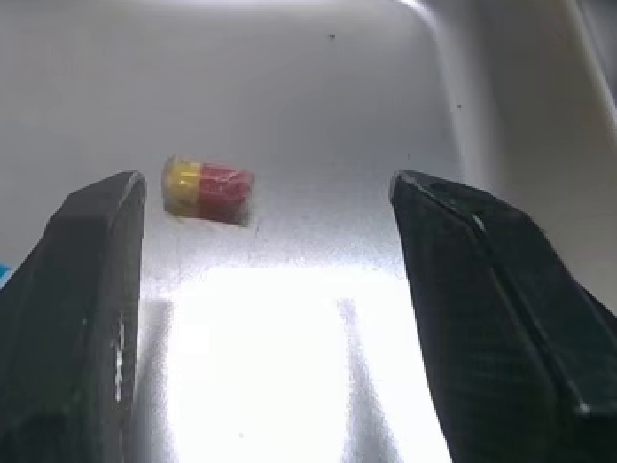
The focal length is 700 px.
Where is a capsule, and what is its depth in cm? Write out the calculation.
Location: (199, 188)
Opposite edges: (163, 183), (250, 198)
Apparent size = √((250 - 163)² + (198 - 183)²) = 88 px
Real size ≈ 1.7 cm
Depth = focal length · real size / apparent size = 700 · 1.7 / 88 = 13.5 cm
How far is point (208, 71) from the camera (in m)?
0.154
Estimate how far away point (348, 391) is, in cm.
11.6
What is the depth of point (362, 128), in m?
0.145
